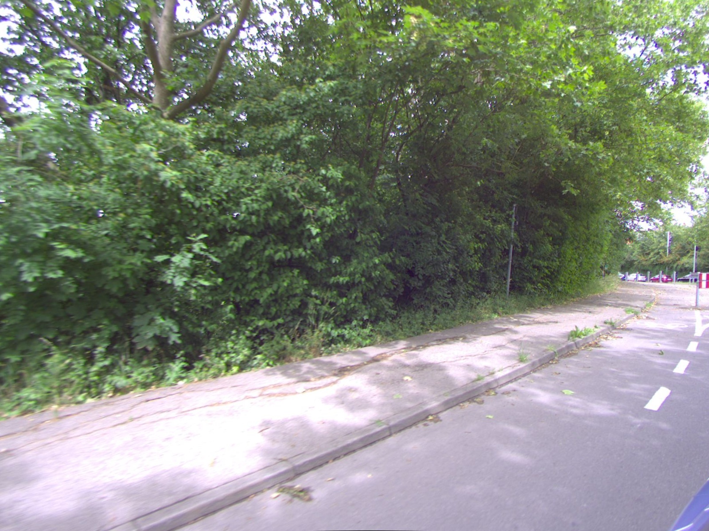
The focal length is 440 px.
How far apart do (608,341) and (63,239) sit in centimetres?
834

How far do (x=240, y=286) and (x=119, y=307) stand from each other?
4.94ft

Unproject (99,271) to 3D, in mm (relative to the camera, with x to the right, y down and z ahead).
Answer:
(-2572, 55, 4538)

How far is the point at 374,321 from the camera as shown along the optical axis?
26.4 feet

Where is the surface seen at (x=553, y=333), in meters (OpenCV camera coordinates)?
(3.55, 1.17, 7.75)

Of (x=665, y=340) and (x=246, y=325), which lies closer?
(x=246, y=325)

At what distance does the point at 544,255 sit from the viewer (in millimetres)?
13051

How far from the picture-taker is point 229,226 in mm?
5534

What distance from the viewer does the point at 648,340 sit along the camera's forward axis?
806cm

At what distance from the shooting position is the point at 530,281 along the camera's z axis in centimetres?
1292

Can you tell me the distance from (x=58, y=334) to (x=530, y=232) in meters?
11.7

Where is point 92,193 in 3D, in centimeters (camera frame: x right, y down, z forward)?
(-307, -82, 527)

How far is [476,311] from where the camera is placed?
948 cm

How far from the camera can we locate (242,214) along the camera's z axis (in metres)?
5.48

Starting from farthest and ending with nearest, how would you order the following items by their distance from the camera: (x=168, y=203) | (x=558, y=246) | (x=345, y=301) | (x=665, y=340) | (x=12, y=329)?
(x=558, y=246) > (x=665, y=340) > (x=345, y=301) > (x=168, y=203) > (x=12, y=329)

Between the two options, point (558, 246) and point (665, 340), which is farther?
point (558, 246)

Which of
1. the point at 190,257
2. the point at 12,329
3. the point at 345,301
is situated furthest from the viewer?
the point at 345,301

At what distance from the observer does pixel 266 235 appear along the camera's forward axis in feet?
19.4

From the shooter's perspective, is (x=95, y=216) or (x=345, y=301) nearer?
(x=95, y=216)

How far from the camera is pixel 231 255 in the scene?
5.61m

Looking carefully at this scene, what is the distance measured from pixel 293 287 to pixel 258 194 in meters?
1.38

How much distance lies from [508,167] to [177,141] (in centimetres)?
920

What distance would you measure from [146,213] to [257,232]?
5.14 feet
